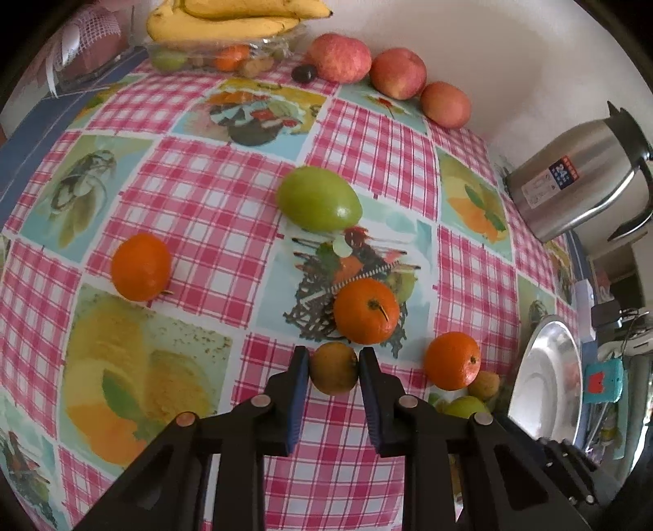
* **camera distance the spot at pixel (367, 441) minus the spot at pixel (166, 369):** 2.2 centimeters.
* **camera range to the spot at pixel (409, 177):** 20.3 centimeters.
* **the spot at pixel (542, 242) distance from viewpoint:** 28.4 centimeters.
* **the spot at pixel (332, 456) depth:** 12.3 centimeters.
